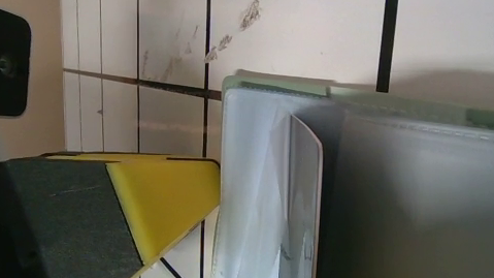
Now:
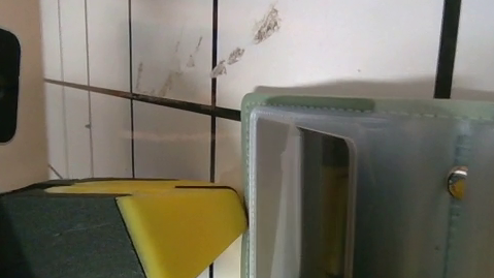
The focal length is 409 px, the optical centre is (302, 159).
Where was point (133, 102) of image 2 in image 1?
[139, 88]
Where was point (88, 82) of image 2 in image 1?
[101, 70]
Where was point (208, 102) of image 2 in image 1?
[202, 86]
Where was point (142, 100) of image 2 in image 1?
[147, 86]
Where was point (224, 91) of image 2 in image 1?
[215, 75]
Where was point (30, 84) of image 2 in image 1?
[51, 74]
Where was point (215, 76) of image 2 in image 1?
[207, 62]
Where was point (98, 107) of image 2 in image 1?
[109, 94]
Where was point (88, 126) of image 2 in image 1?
[100, 112]
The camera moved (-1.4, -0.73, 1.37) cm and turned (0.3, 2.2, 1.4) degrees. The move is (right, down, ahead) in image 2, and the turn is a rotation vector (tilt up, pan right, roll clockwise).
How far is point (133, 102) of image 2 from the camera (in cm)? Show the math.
Same point in image 1: (139, 88)
Lens distortion: small
Corrected for the turn = (139, 88) rotated by (-0.3, -2.2, -1.4) degrees = (119, 93)
Parallax in x = 119 - 133 = -14 px
Pixels from centre = 119 - 302 = -183 px
Depth = (focal length * move right - pixels from centre * move ahead) / parallax = (409 * (-1.4) - (-183) * 1.37) / (-14) = (-572.6 - (-250.71)) / (-14) = -321.89 / (-14) = 23.0 cm
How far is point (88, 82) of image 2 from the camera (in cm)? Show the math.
Same point in image 1: (101, 70)
Lens distortion: small
Corrected for the turn = (101, 70) rotated by (-0.3, -2.2, -1.4) degrees = (79, 76)
Parallax in x = 79 - 88 = -9 px, too small to triangulate
Estimated depth: about 31.2 cm
